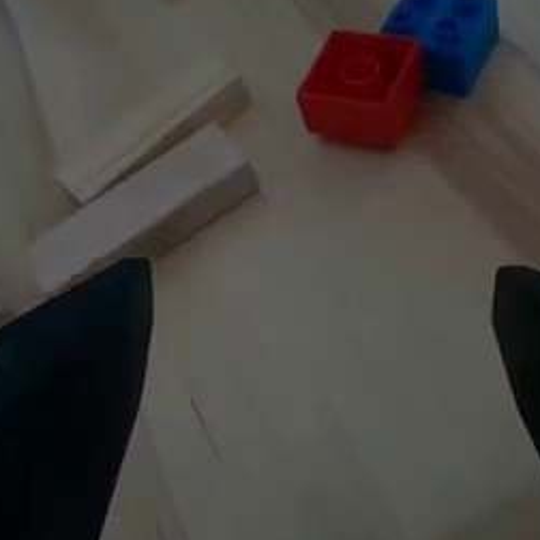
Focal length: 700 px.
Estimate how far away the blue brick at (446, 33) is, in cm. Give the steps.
Physical size ~ 3.6 cm
Endpoints: (394, 6), (489, 56)
Apparent size = sqrt((489 - 394)**2 + (56 - 6)**2) = 107 px
Depth = focal length * physical size / apparent size = 700 * 3.6 / 107 = 23.6 cm
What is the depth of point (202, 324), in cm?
20.6
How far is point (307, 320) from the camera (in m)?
0.197
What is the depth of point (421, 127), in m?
0.231
